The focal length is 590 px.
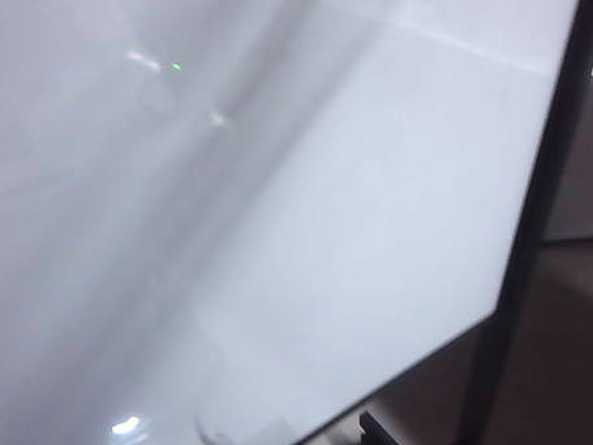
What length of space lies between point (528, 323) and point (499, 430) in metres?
0.37

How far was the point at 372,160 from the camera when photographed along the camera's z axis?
47.1 cm

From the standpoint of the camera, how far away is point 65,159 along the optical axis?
1.045 feet

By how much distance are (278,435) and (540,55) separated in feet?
1.45

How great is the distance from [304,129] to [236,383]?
23.5cm

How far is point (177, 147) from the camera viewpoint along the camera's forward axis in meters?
0.36

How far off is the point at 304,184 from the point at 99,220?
0.15m

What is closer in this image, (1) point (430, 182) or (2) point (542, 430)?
(1) point (430, 182)

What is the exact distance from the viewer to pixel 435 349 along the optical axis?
0.72 metres

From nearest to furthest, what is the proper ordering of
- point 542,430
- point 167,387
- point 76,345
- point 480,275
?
point 76,345 < point 167,387 < point 480,275 < point 542,430

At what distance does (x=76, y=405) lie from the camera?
41.2 centimetres

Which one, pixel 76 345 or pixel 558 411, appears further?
pixel 558 411

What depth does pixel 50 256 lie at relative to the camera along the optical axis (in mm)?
342

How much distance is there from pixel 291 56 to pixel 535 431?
4.241ft

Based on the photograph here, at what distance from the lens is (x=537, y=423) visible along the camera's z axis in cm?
139.0

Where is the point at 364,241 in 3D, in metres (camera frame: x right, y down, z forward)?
(0.060, 0.017, 0.519)

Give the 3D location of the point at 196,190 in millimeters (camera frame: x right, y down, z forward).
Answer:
(-64, -20, 380)

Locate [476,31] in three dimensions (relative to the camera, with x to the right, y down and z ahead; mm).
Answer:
(142, -150, 471)

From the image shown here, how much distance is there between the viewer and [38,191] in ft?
1.04

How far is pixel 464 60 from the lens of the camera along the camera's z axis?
1.572 feet

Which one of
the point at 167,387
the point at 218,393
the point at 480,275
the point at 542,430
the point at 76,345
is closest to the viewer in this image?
the point at 76,345

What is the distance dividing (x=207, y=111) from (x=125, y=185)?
6.5cm
